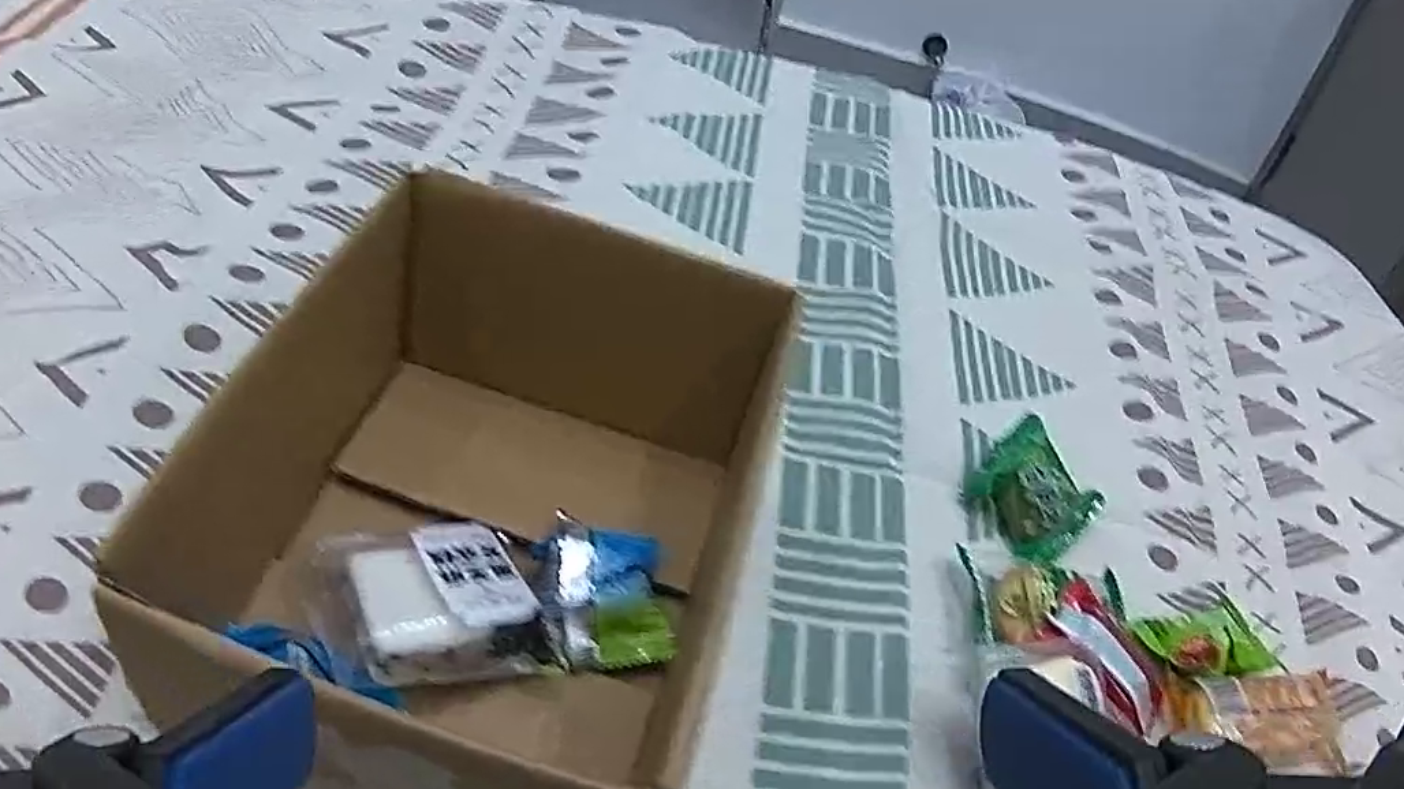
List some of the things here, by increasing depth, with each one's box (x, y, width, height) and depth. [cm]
- blue snack package: [223, 621, 181, 89], 29.1 cm
- white plastic package: [309, 523, 237, 165], 30.8 cm
- green snack package: [590, 595, 87, 77], 33.7 cm
- red and white package: [1048, 577, 113, 163], 34.8 cm
- green snack package: [1128, 591, 152, 86], 37.4 cm
- green snack package: [963, 414, 141, 148], 41.2 cm

